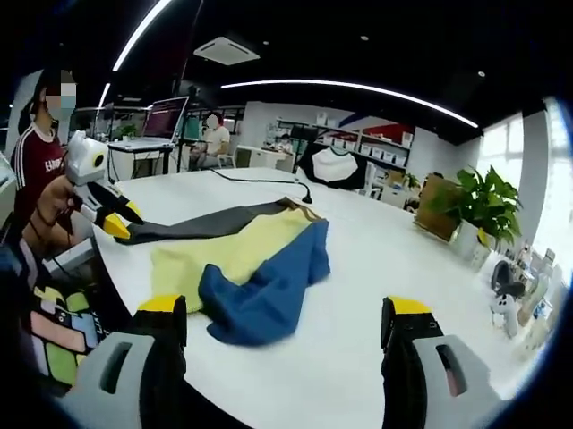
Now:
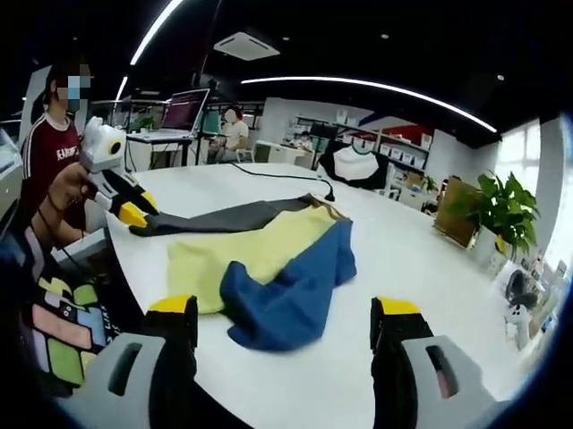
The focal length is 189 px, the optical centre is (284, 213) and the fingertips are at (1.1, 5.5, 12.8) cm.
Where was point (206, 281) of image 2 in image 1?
[185, 283]
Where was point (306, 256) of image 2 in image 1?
[280, 257]
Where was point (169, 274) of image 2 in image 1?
[153, 278]
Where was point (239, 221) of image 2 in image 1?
[217, 226]
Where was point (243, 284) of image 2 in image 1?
[219, 285]
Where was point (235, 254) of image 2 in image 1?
[211, 257]
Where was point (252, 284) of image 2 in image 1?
[228, 285]
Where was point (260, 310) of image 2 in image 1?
[236, 309]
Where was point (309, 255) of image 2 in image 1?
[283, 256]
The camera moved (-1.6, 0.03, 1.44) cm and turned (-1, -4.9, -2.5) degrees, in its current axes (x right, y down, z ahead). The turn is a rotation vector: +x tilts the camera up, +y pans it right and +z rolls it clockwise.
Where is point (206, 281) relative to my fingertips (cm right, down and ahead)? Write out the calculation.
Same point in image 1: (185, 283)
Lens distortion: too large to triangulate
Estimated depth ≈ 18.1 cm
Right of the camera ≈ -8.4 cm
Down from the camera ≈ 7.2 cm
From the fingertips = (right, down, depth) - fingertips = (-8.4, 7.2, 18.1) - (1.1, 5.5, 12.8) = (-9.5, 1.7, 5.3) cm
Would the fingertips close on that exact spot? no
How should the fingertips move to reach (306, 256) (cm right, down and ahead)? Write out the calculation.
Same point in image 1: (280, 257)
Lens distortion: small
Without the rotation = (280, 257) rotated by (1, 4.9, 2.5) degrees = (294, 254)
Shift in x = 294 - 306 = -12 px
Pixels from centre = 294 - 284 = 10 px
Depth = (focal length × move right - pixels from centre × move ahead) / shift = (189 × (-1.6) - 10 × 1.44) / (-12) = (-302.4 - 14.4) / (-12) = -316.8 / (-12) = 26.4 cm
Right of the camera = (x - centre x) × depth / focal length = (306 - 284) × 26.4 / 189 = 3.1 cm
Down from the camera = (y - centre y) × depth / focal length = (256 - 213) × 26.4 / 189 = 6.0 cm
From the fingertips = (right, down, depth) - fingertips = (3.1, 6.0, 26.4) - (1.1, 5.5, 12.8) = (2.0, 0.5, 13.6) cm
Would the fingertips close on that exact spot? no
